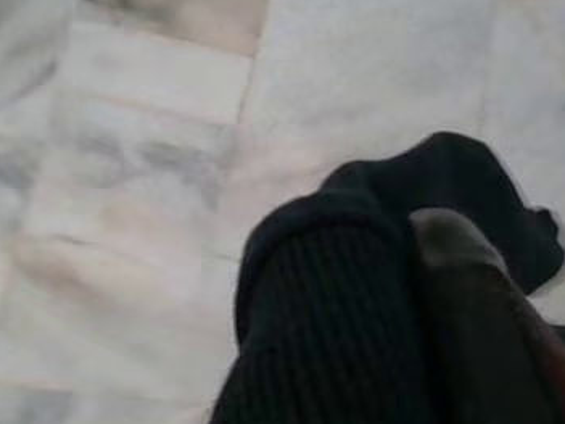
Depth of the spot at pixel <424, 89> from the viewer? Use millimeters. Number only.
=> 865
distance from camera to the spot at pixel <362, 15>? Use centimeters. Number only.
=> 91.4
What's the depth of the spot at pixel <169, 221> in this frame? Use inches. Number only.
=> 33.3
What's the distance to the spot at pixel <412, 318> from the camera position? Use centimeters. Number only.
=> 6.6
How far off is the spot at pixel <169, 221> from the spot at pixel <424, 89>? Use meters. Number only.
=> 0.375
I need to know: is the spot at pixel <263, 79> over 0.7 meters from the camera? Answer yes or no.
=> Yes
